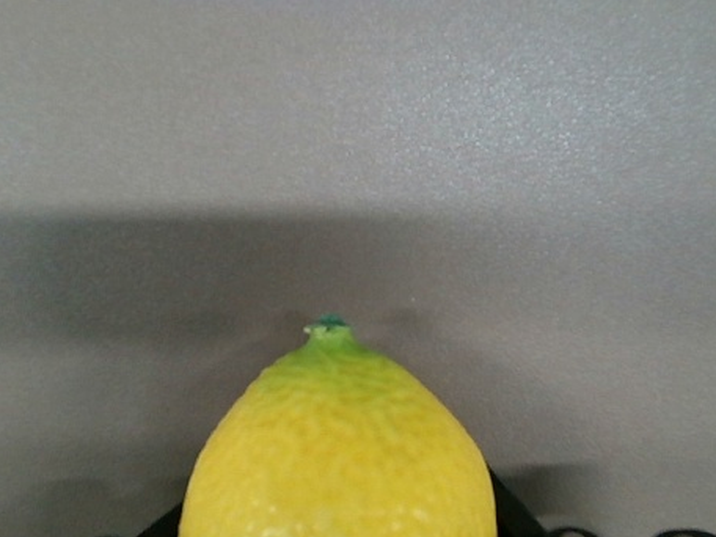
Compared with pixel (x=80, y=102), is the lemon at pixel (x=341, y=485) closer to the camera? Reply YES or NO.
YES

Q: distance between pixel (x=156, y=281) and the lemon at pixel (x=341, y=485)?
About 7.3 centimeters

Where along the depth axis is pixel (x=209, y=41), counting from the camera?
About 13.3 centimeters

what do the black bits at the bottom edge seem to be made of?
maybe plastic or rubber, hard to be sure

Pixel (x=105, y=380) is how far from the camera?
About 14.2 centimeters

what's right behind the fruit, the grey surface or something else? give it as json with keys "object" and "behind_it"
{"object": "lemon", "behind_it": "grey surface"}

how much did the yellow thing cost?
can't tell from the photo

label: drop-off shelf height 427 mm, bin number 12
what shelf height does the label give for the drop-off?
427 mm

